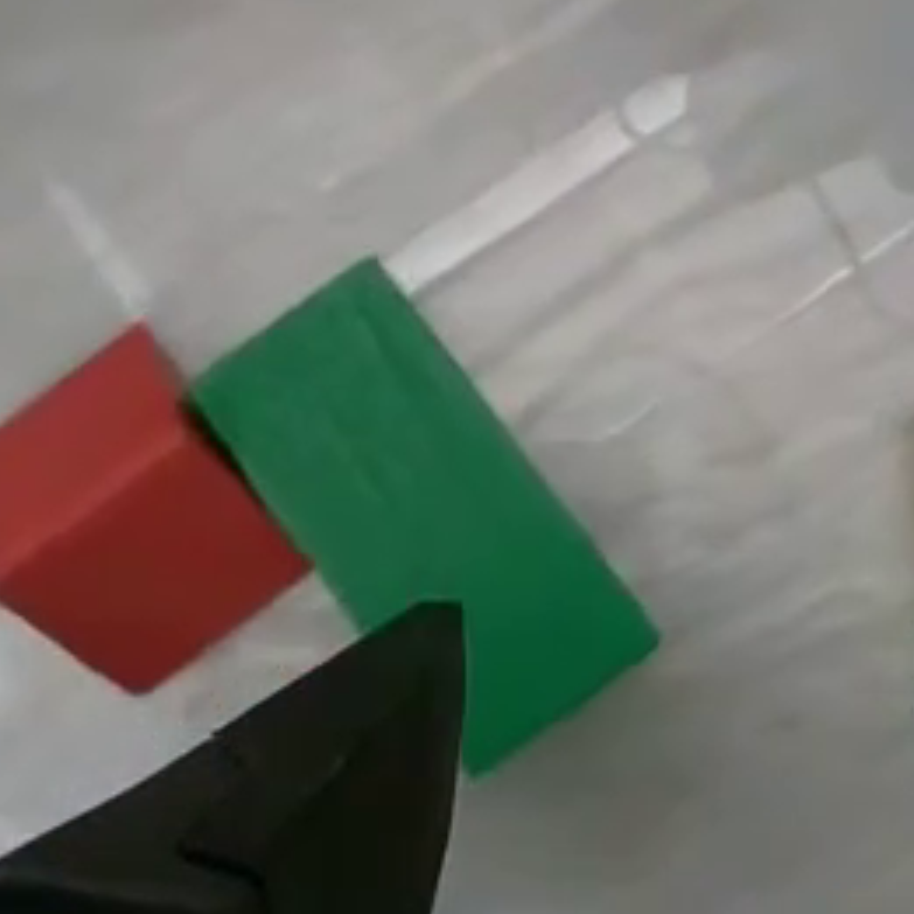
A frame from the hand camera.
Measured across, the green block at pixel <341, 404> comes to 28 millimetres.
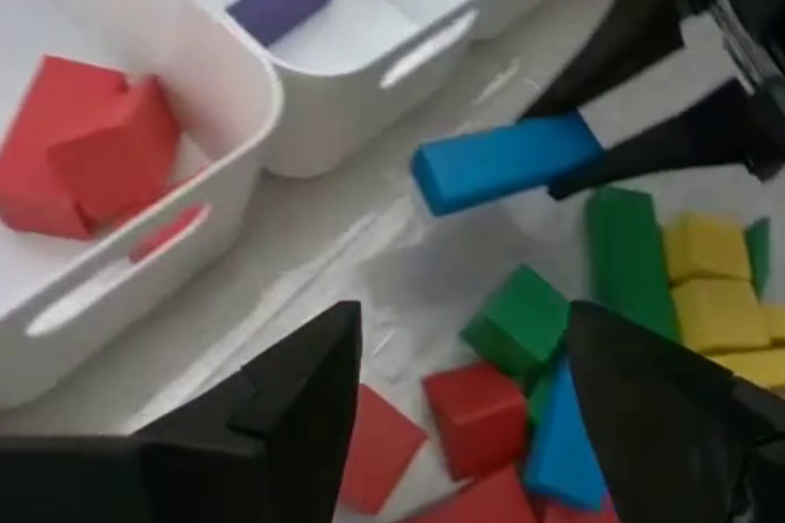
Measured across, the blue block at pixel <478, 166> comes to 26 millimetres.
